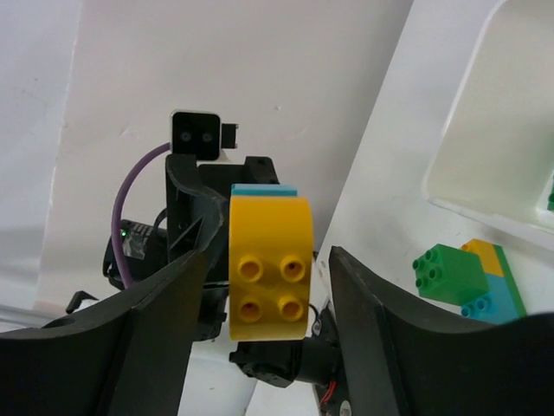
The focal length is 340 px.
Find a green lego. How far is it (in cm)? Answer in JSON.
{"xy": [451, 276], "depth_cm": 24.5}
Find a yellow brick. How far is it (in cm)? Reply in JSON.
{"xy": [270, 227], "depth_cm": 13.0}
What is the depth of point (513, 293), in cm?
25.4
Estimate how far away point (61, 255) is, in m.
0.715
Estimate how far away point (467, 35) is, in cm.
40.5
